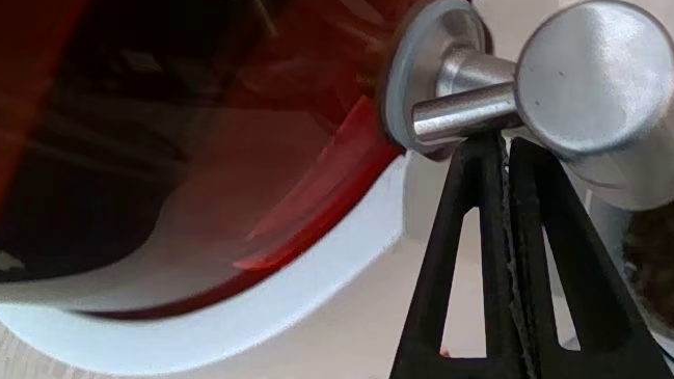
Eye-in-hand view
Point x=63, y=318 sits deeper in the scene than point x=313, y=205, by 0.026 m.
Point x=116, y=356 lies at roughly 0.168 m from the camera.
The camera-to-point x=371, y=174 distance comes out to 0.149 m.
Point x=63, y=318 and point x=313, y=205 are 0.073 m apart.
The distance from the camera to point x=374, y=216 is 0.147 m.
